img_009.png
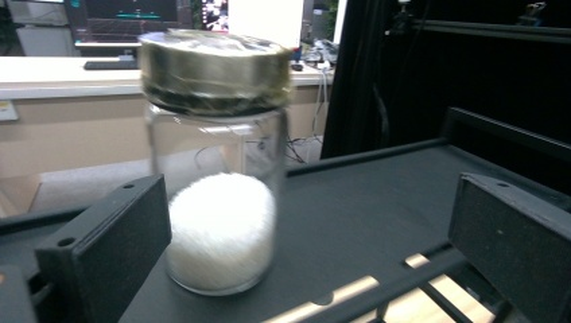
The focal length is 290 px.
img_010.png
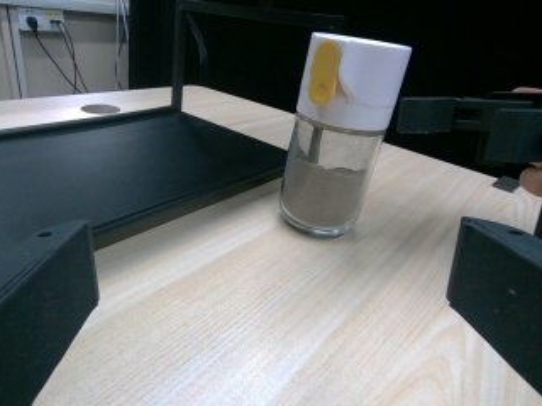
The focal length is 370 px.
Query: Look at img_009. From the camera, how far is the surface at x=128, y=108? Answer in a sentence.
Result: Measured from the camera, the surface at x=128, y=108 is 133cm away.
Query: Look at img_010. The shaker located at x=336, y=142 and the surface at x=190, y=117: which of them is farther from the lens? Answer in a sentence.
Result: Of the shaker located at x=336, y=142 and the surface at x=190, y=117, the camera is farther from the surface at x=190, y=117.
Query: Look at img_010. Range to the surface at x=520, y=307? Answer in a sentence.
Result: Seen from the camera, the surface at x=520, y=307 lies at a depth of 8cm.
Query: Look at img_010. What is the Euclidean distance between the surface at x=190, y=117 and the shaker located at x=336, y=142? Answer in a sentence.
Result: The estimated distance from the shaker located at x=336, y=142 to the surface at x=190, y=117 is 26cm.
